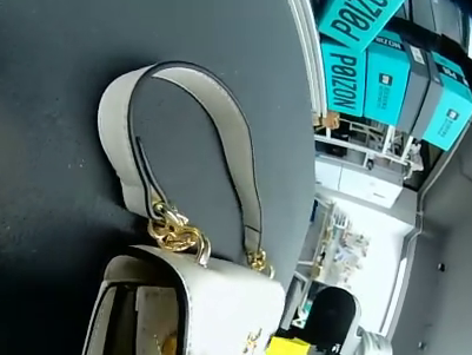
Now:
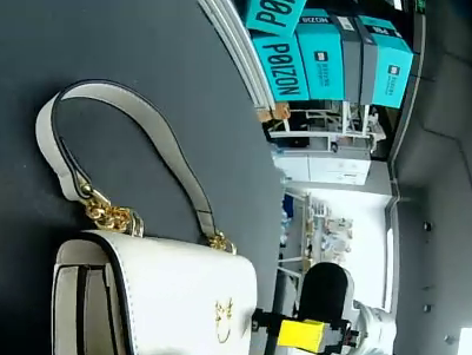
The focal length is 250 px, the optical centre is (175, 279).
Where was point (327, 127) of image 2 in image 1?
[368, 144]
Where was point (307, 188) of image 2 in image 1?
[334, 196]
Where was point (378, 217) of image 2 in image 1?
[396, 243]
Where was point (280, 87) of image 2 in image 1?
[336, 97]
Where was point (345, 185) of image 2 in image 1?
[371, 204]
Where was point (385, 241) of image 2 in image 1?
[397, 268]
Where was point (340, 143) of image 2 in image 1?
[377, 162]
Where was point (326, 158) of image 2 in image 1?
[359, 173]
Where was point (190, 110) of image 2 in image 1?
[260, 112]
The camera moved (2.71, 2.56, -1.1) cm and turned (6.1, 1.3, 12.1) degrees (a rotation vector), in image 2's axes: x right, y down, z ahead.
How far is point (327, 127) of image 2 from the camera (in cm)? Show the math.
Same point in image 1: (368, 144)
Lens distortion: too large to triangulate
Depth: about 277.1 cm
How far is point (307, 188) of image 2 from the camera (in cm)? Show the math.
Same point in image 1: (334, 196)
Lens distortion: too large to triangulate
Depth: about 422.7 cm
